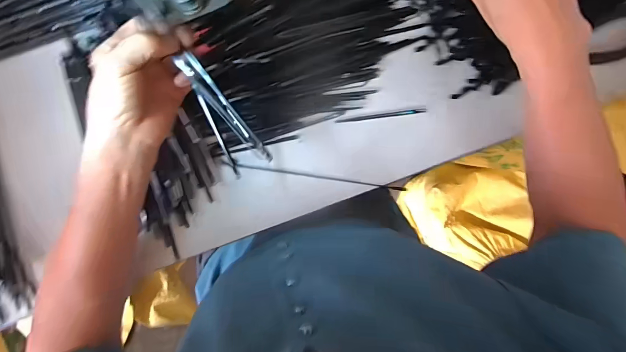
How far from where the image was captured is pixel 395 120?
367 millimetres

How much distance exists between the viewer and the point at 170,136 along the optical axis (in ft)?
1.089

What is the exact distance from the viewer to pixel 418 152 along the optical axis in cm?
37.2

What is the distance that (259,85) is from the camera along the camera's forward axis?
1.136 ft

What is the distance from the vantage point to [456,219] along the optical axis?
0.869m

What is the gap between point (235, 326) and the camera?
0.869 ft

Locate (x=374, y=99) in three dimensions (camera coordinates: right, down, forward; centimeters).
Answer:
(6.6, -8.1, 36.2)

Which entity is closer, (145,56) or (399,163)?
(145,56)

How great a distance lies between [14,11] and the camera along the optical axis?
0.319 m

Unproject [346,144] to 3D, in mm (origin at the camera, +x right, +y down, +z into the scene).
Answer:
(36, -34, 364)

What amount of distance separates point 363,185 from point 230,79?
0.574 feet

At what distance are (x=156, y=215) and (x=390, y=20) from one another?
1.036 feet

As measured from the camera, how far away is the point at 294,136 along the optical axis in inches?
14.19

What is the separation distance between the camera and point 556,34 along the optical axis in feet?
0.778

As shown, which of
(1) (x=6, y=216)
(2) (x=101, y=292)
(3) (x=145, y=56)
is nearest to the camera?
(3) (x=145, y=56)

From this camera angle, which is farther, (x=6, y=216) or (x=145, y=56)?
(x=6, y=216)

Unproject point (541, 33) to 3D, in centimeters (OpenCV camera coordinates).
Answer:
(15.9, -9.9, 23.8)

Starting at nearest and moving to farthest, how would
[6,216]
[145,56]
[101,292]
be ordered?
[145,56], [101,292], [6,216]

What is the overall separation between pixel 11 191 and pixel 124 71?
21.3 centimetres

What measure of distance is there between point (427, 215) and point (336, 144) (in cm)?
70.4

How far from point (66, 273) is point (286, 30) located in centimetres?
29.1

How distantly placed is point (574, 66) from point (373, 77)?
17.3 centimetres
